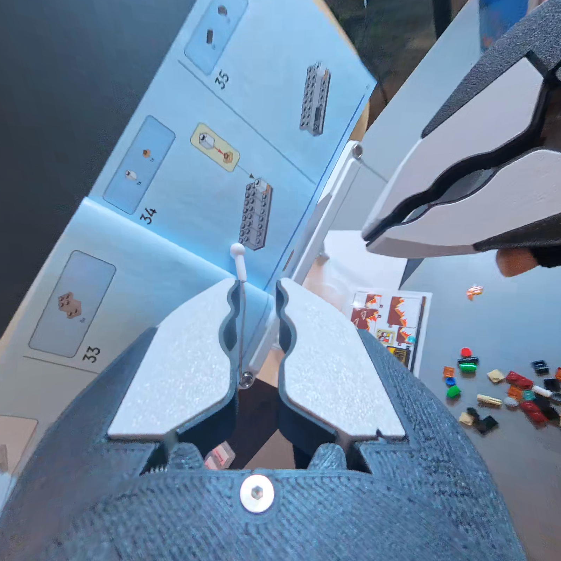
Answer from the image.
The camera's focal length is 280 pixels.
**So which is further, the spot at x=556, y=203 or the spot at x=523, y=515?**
The spot at x=523, y=515, it's more distant.

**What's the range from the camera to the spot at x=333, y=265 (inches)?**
It's about 15 inches away.

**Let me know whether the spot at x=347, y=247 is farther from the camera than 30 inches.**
Nope.

